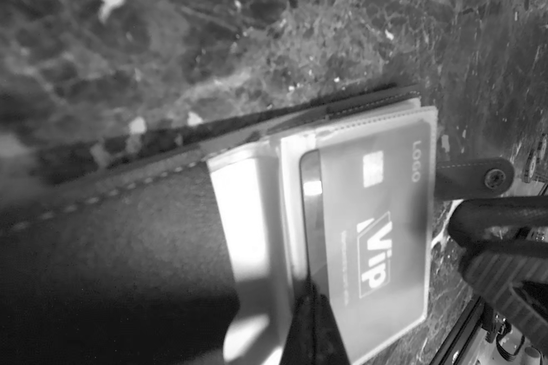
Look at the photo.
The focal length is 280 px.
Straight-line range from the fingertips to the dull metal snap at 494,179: 0.12 m.
